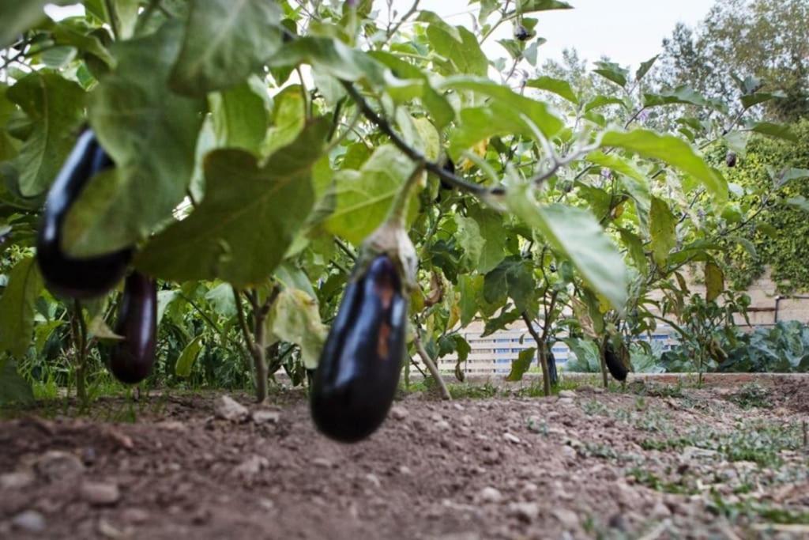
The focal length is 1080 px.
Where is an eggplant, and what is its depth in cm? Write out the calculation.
Pixel: (363, 356)
Opposite edges: (340, 439), (386, 257)
Size in pixels = √((386 − 340)² + (439 − 257)²) = 188 px
Real size ≈ 16.5 cm
Depth = focal length × real size / size in pixels = 1080 × 16.5 / 188 = 94.8 cm
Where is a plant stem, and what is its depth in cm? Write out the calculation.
Pixel: (541, 356)
Opposite edges: (526, 312), (549, 396)
Size in pixels = √((549 − 526)² + (396 − 312)²) = 87 px
Real size ≈ 17.4 cm
Depth = focal length × real size / size in pixels = 1080 × 17.4 / 87 = 216.0 cm
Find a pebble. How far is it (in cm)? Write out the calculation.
Pixel: (58, 466)
Opposite edges: (34, 465), (83, 466)
Size in pixels = √((83 − 34)² + (466 − 465)²) = 49 px
Real size ≈ 4.3 cm
Depth = focal length × real size / size in pixels = 1080 × 4.3 / 49 = 94.8 cm
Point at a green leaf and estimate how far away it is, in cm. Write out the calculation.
Pixel: (136, 148)
Opposite edges: (108, 251), (168, 24)
Size in pixels = √((168 − 108)² + (251 − 24)²) = 235 px
Real size ≈ 19.3 cm
Depth = focal length × real size / size in pixels = 1080 × 19.3 / 235 = 88.7 cm
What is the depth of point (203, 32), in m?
0.884
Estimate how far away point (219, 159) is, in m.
0.936
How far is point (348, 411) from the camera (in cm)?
92.8
